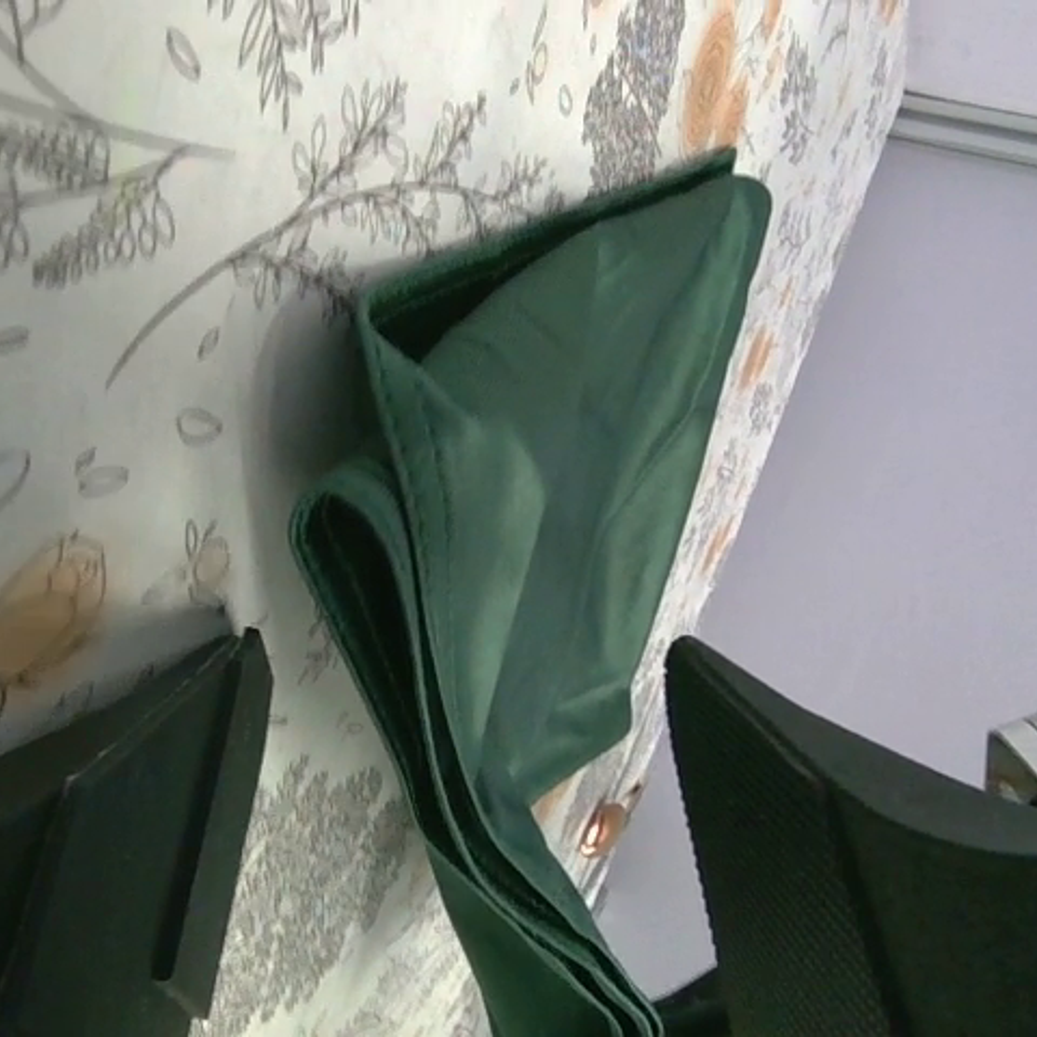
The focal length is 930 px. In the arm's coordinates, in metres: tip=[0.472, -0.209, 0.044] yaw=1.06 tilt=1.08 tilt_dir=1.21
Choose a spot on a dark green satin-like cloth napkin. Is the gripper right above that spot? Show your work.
Dark green satin-like cloth napkin: at (489, 530)
Going straight down, the gripper lands at: (416, 627)
Gap right in the image ≈ 0.028 m
Gap up in the image ≈ 0.000 m
Image right, in the arm's axes = (cos(yaw), sin(yaw)) = (cos(1.06), sin(1.06)) = (0.489, 0.872)
Image up, in the arm's axes = (-sin(yaw), cos(yaw)) = (-0.872, 0.489)
Move = gap right × image right + gap up × image up = 0.028 × (0.489, 0.872) + 0.000 × (-0.872, 0.489) = (0.014, 0.024) m
New position = tip + move = (0.472, -0.209) + (0.014, 0.024) = (0.486, -0.185) m
Distance to move = √(0.014² + 0.024²) = 0.028 m
Lined up (within 0.02 m)? 0.028 ≥ 0.02, so no
